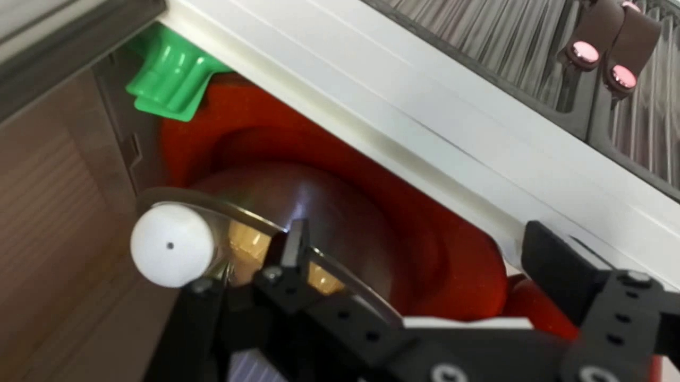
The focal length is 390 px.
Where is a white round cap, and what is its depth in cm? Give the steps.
Pixel: (171, 240)
Endpoints: (142, 274), (200, 216)
Size in the image = √((200 - 142)² + (274 - 216)²) = 82 px
True size ≈ 4.6 cm
Depth = focal length × true size / size in the image = 390 × 4.6 / 82 = 21.9 cm
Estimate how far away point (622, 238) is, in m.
0.16
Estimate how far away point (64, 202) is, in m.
0.25
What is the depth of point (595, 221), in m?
0.16
